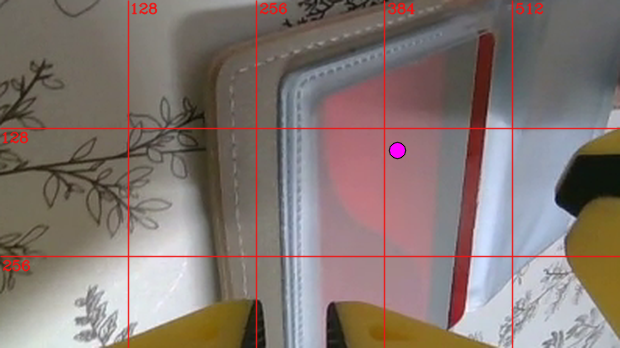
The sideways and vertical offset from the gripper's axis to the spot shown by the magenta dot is 21 mm to the right and 8 mm up.
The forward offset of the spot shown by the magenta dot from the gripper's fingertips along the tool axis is 40 mm.
